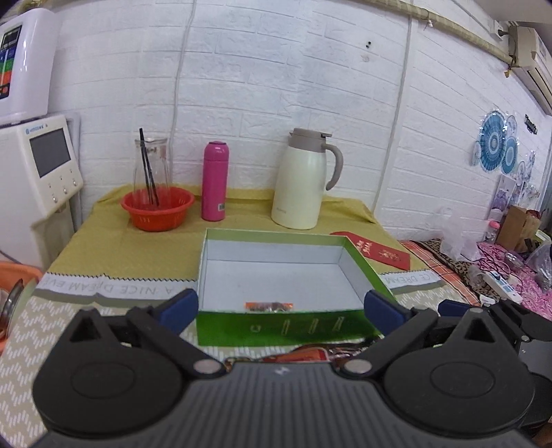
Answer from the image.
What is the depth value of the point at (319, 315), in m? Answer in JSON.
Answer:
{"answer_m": 0.303}
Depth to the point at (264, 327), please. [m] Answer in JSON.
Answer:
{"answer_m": 0.296}
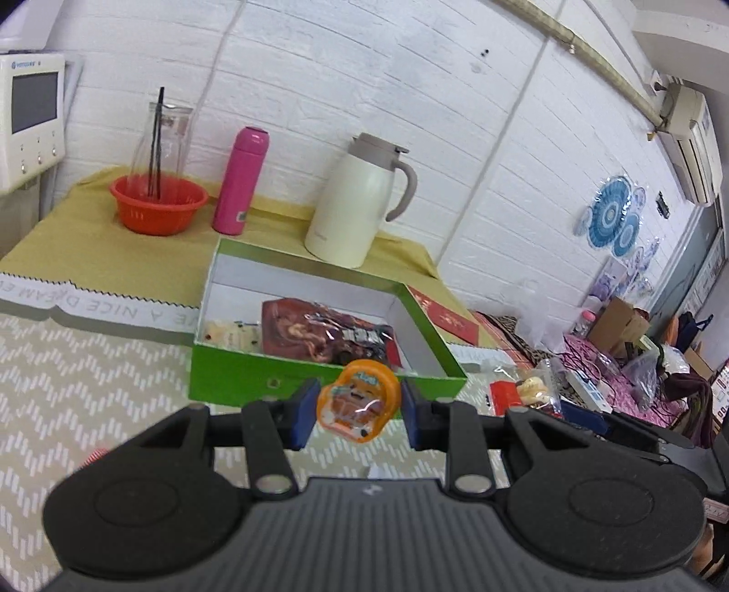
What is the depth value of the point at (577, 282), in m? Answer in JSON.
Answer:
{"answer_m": 1.197}
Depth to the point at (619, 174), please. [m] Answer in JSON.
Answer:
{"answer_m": 0.957}
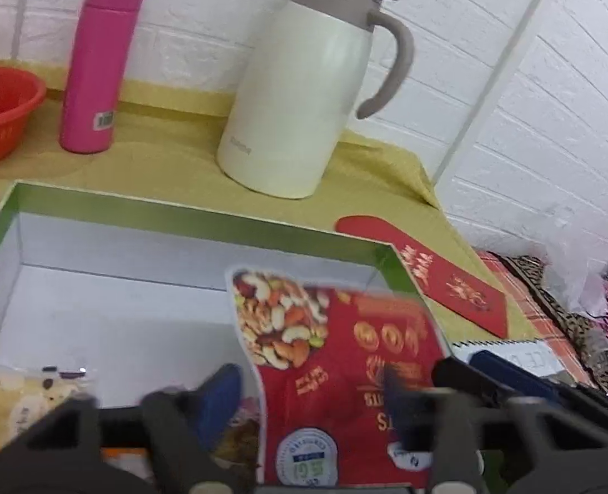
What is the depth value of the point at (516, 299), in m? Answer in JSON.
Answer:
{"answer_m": 0.657}
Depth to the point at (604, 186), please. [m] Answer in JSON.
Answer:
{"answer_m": 0.834}
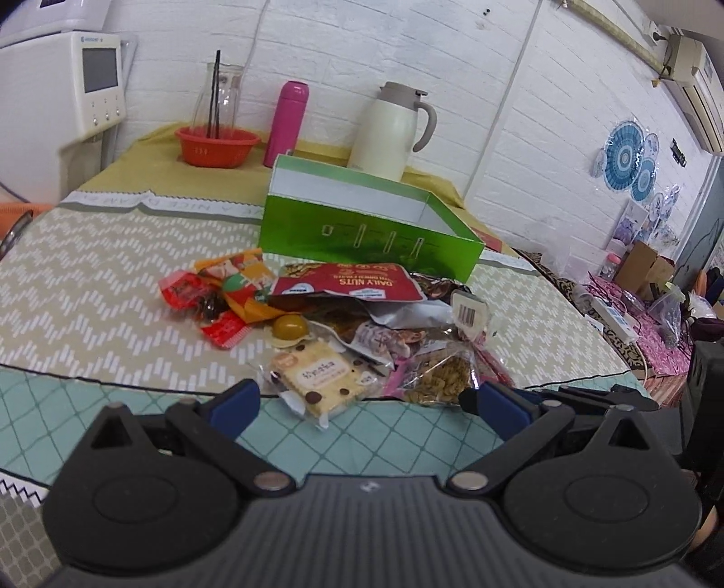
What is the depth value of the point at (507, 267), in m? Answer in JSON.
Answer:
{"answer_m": 0.589}
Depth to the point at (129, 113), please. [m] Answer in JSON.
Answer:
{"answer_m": 0.536}
